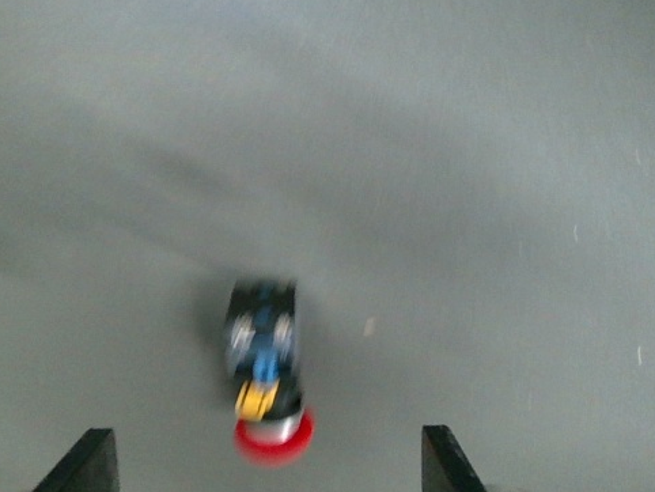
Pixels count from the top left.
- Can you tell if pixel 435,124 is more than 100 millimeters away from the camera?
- yep
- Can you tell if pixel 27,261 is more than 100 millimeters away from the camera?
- yep
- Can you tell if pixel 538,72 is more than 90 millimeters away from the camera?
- yep
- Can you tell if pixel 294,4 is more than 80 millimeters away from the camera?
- yep
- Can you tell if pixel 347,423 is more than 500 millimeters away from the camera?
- nope
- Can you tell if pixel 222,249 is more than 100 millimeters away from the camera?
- yep
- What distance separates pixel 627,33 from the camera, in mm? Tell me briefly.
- Approximately 206 millimeters.
